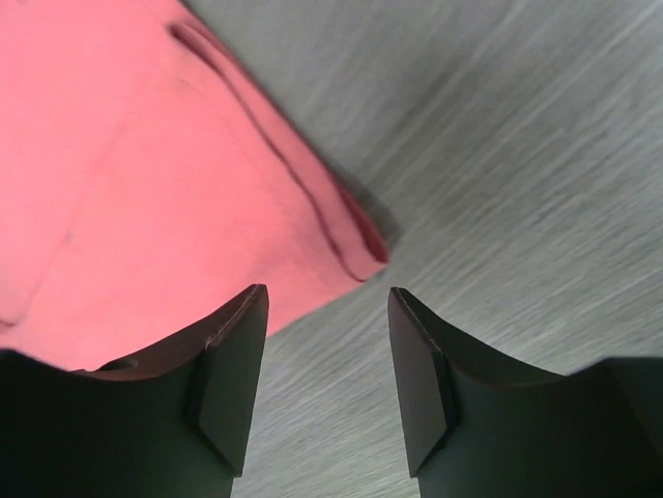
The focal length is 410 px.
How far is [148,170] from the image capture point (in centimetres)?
22.8

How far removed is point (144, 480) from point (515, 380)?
0.201ft

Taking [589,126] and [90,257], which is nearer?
[589,126]

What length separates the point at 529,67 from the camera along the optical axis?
0.437ft

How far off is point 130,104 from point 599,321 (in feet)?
0.80

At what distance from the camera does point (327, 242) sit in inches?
7.65

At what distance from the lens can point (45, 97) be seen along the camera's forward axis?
24.2 centimetres

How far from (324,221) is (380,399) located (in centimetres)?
10.5

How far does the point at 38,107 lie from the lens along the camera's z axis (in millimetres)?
248

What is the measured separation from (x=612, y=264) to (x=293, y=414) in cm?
19.8

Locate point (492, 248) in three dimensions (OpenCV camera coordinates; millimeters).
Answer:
(64, 0, 162)

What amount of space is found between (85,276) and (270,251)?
0.18 metres

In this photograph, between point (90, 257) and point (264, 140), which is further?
point (90, 257)

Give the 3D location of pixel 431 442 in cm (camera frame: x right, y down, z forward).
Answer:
(2.1, 4.1, 8.6)

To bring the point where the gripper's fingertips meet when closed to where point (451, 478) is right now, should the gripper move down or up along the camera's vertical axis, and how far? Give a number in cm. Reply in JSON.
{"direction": "down", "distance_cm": 2.6}

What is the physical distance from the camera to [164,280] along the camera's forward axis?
262 mm

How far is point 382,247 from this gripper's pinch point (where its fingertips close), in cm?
4.5

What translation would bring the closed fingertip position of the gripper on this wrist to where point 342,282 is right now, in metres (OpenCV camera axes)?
(0.007, -0.001, 0.051)

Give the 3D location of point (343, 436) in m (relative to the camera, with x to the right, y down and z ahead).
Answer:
(0.006, 0.115, 0.247)

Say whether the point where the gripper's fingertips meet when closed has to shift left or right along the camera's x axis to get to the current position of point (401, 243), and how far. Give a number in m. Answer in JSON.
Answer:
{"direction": "right", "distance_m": 0.033}

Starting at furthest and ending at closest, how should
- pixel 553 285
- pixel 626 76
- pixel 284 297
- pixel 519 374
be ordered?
pixel 284 297, pixel 553 285, pixel 626 76, pixel 519 374

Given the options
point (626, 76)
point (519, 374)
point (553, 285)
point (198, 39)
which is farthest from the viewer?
point (198, 39)

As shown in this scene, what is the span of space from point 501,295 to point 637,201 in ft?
0.19

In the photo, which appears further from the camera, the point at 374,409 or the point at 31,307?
the point at 31,307

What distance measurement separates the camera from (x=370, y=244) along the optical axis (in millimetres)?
185

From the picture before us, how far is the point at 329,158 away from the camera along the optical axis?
0.18m

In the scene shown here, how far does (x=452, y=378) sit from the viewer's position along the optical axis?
7.3 cm
